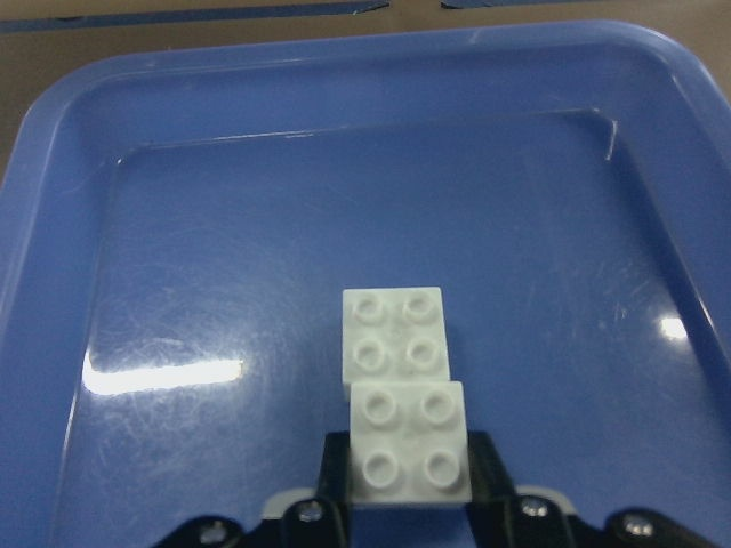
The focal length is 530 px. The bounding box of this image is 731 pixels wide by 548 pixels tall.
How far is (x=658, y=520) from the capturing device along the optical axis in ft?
0.34

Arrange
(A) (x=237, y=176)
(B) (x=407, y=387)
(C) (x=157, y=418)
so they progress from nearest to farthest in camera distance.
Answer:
1. (B) (x=407, y=387)
2. (C) (x=157, y=418)
3. (A) (x=237, y=176)

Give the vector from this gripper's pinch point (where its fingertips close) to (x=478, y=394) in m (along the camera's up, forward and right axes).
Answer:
(0.018, 0.015, 0.024)

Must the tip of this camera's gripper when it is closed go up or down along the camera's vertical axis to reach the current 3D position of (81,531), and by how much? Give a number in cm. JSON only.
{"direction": "down", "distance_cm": 1.9}

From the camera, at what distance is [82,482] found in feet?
0.54

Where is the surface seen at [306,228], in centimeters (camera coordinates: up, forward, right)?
(1.8, 21.0, -2.4)

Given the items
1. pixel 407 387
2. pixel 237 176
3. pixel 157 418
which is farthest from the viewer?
pixel 237 176

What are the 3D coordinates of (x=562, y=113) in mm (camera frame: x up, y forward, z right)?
(72, 238, 87)

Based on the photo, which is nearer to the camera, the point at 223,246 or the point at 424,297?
the point at 424,297

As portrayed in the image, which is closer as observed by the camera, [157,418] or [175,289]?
[157,418]

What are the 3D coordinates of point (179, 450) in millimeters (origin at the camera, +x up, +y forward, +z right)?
(-56, 168, -60)

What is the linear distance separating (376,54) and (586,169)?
0.326ft

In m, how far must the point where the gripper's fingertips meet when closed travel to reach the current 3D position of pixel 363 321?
0.04

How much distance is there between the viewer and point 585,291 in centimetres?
19.3

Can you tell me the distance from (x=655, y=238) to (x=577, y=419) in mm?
81

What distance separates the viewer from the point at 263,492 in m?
0.16

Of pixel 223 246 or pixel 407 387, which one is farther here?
pixel 223 246

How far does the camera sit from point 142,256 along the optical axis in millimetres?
205

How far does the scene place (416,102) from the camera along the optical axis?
0.23 metres

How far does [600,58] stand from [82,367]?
23.6cm

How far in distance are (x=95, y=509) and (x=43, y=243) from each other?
9.1 centimetres

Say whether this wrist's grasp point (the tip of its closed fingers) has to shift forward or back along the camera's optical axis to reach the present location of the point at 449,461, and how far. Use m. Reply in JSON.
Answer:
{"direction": "back", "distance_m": 0.019}

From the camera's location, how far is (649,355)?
0.18m

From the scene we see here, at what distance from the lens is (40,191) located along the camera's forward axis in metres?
0.19

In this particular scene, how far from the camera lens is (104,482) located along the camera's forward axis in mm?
164

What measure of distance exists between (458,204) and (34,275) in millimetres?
155

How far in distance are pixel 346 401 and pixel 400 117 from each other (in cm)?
12.9
